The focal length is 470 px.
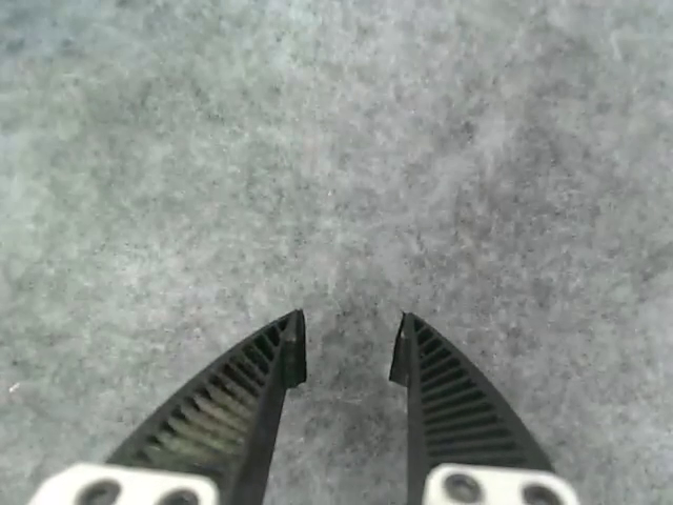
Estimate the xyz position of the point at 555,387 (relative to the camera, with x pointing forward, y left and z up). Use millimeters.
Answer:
(138, -61, -39)

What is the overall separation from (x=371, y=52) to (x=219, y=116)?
0.050 meters

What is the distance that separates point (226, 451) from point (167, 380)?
5.7 centimetres

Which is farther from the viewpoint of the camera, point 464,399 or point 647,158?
point 647,158

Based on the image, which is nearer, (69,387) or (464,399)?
(464,399)

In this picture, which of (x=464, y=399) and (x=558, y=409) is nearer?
(x=464, y=399)

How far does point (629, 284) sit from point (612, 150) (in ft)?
0.135

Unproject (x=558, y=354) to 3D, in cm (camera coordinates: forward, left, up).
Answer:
(13.9, -6.2, -3.0)

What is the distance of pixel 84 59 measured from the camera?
0.457 ft

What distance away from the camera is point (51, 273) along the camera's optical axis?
0.436ft

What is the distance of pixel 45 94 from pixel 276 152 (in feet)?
0.224

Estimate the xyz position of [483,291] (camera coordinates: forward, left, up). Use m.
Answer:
(0.140, -0.040, -0.011)

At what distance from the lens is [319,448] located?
13.3cm

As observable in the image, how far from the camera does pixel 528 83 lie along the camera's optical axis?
147 millimetres

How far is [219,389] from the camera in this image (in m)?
0.098

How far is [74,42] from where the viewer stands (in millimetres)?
140

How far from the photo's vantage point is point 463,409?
9.4cm

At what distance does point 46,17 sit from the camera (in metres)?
0.140

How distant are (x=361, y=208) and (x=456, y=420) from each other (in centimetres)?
6.9

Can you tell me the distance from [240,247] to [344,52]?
0.067m

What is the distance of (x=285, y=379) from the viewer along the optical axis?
0.117 metres
